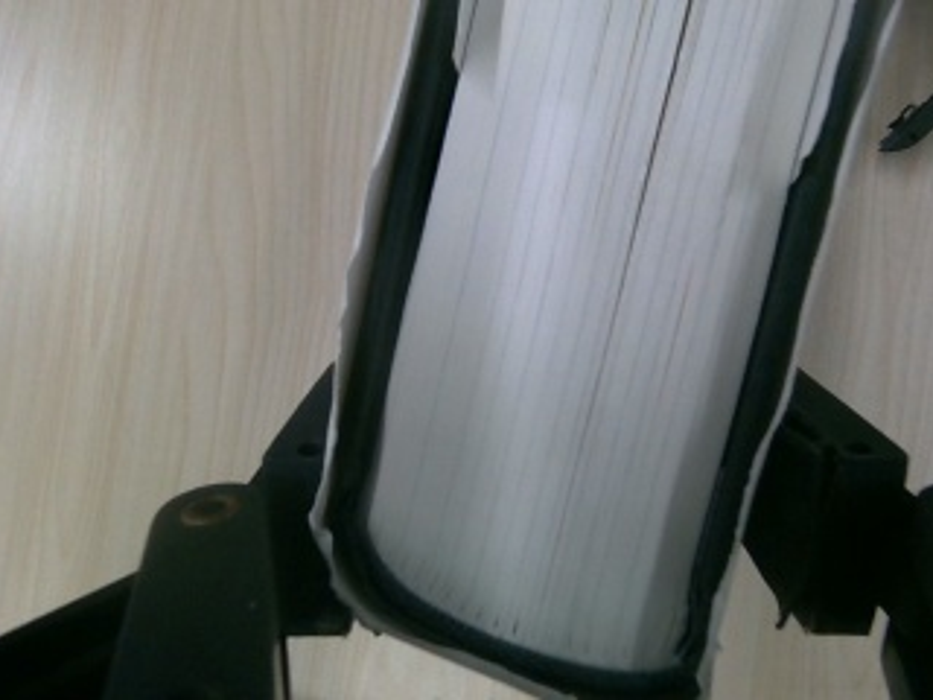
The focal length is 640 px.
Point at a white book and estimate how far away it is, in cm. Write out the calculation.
Location: (639, 109)
Edge pixels: (411, 269), (748, 353)
Apparent size = √((748 - 411)² + (353 - 269)²) = 347 px
Actual size ≈ 4.1 cm
Depth = focal length × actual size / apparent size = 640 × 4.1 / 347 = 7.6 cm
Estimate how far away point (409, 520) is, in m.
0.08
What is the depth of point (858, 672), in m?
0.24
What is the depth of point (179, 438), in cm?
29.2
